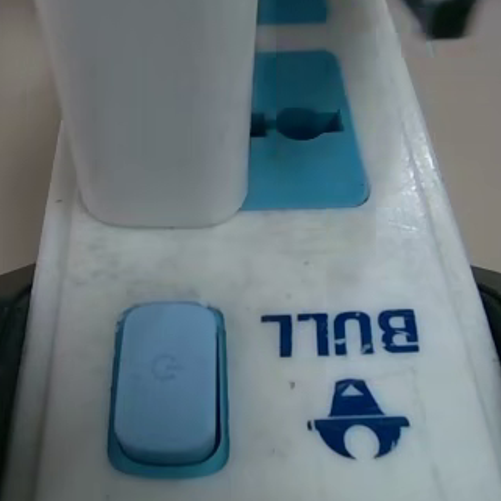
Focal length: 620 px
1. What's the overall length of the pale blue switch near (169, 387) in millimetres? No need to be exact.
19
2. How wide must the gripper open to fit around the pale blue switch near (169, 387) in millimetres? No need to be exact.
13
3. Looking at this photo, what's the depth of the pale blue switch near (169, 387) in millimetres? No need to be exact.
67
